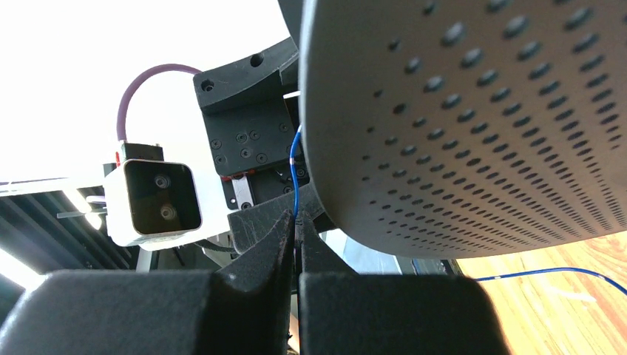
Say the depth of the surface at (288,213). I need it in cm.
Approximately 13.7cm.

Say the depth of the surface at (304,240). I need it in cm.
Approximately 10.2cm.

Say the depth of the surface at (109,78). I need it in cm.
Approximately 67.0cm.

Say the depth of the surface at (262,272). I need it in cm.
Approximately 7.7cm.

